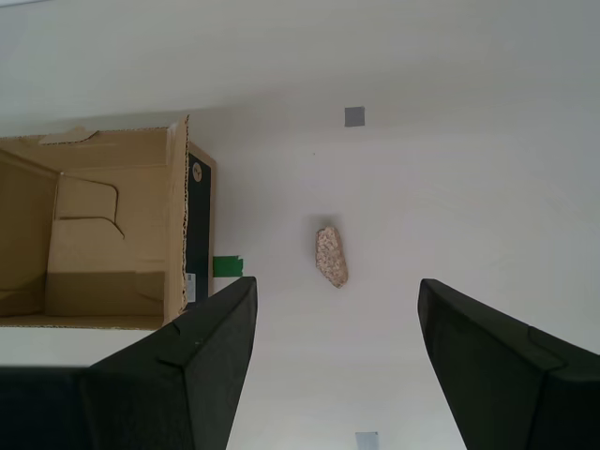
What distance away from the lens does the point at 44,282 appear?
18.74 inches

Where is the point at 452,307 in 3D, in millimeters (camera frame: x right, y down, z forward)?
(34, 19, 86)

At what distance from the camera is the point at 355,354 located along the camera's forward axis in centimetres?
41.6

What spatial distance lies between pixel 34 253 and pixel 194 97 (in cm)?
28.8

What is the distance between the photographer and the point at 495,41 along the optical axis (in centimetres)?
43.8

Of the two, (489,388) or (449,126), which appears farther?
(449,126)

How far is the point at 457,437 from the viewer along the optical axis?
0.390 metres

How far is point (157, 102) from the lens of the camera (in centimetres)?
50.3

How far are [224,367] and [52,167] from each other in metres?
0.525

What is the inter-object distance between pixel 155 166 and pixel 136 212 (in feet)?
0.212

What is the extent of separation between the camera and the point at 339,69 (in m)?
0.466

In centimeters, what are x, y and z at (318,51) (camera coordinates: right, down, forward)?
(1.4, -22.7, 47.4)

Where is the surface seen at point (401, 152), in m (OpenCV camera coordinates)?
(0.112, -0.088, 0.439)

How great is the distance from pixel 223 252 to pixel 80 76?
34.6 cm

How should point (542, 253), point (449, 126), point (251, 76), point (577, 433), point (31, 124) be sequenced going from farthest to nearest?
1. point (31, 124)
2. point (251, 76)
3. point (449, 126)
4. point (542, 253)
5. point (577, 433)

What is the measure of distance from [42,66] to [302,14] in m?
0.395

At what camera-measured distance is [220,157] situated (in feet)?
1.563

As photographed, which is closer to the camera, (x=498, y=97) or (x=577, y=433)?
(x=577, y=433)

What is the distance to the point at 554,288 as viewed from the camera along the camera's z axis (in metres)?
0.394

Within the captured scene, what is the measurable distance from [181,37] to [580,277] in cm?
58.0

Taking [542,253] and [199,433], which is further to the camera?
[542,253]

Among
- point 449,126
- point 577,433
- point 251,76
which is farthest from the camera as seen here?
point 251,76

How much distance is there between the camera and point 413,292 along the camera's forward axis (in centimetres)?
41.6
